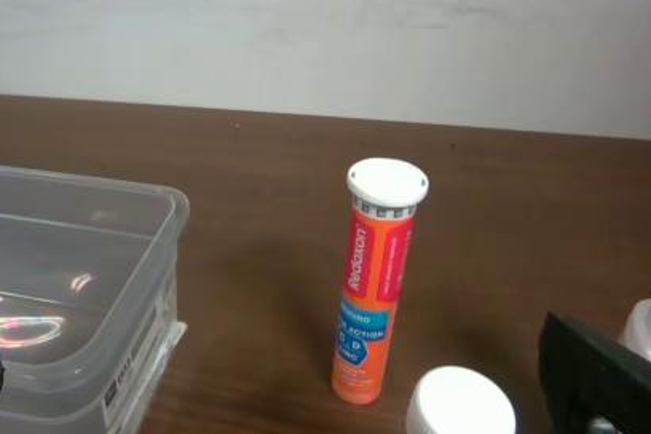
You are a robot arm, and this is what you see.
TCP to the white cap @ (461, 417), side/vertical/depth components in millimeters? Positive means right and down and forward. (62, 58, 33)
how far left or right do the fingers have to go to be in line with the container @ (386, 181)
I need it in millimeters. Use signs: + is right. 58
How much more forward travel do the fingers need to be level with the container @ (386, 181) in millimeters? 127
